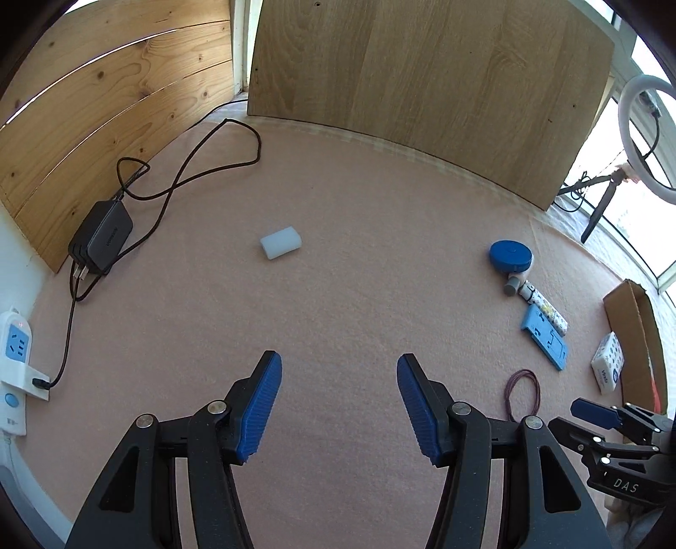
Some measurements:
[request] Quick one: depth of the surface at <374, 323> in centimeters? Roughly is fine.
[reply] 19 cm
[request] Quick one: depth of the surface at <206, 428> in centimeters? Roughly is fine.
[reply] 6 cm
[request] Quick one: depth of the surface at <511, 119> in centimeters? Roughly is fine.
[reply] 27 cm
